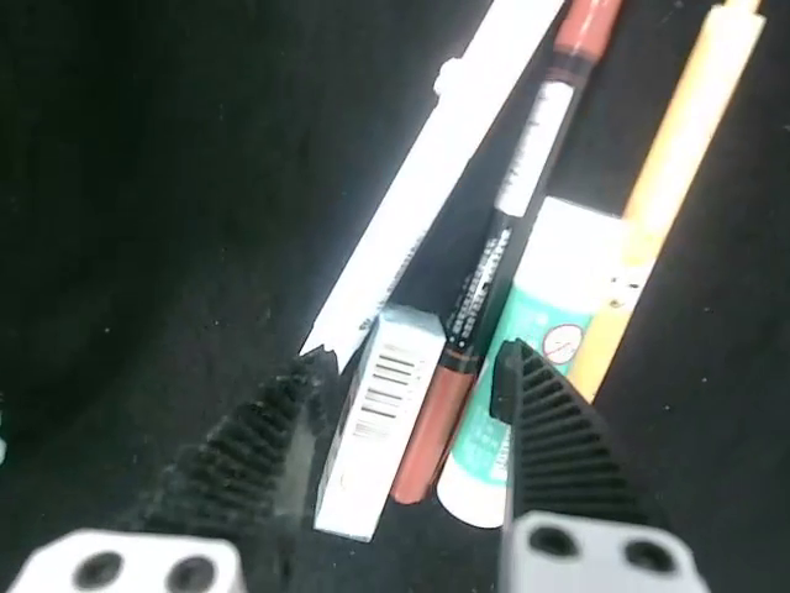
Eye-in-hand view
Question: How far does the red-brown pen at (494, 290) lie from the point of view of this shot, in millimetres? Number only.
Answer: 137

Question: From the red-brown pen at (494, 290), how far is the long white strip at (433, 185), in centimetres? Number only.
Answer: 3.0

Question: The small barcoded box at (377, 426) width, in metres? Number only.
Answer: 0.018

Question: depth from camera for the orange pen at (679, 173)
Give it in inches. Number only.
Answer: 5.1

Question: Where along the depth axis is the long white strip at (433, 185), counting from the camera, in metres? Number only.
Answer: 0.128

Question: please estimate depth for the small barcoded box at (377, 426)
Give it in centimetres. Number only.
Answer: 13.7

